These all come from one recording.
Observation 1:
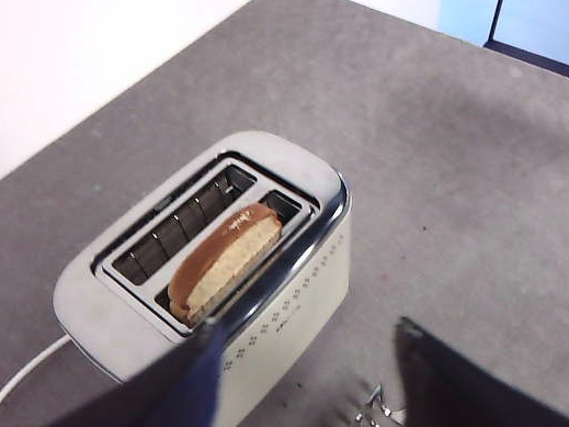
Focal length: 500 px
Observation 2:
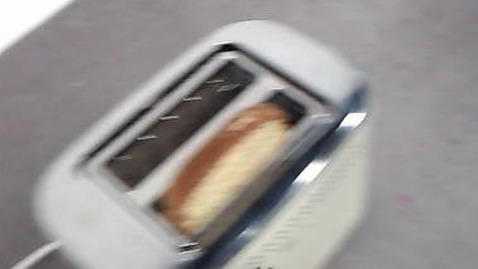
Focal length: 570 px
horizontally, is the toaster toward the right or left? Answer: left
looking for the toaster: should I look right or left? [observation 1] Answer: left
